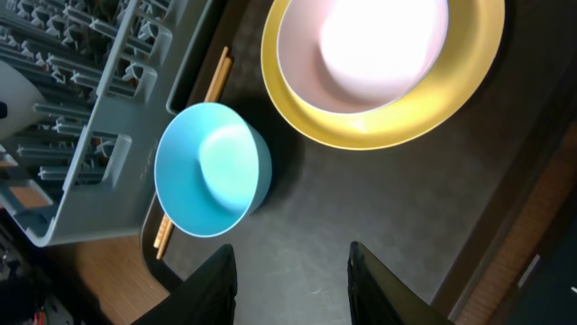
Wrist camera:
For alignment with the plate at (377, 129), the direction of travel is right.
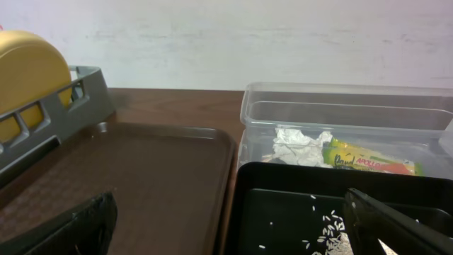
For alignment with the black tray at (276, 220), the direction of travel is right.
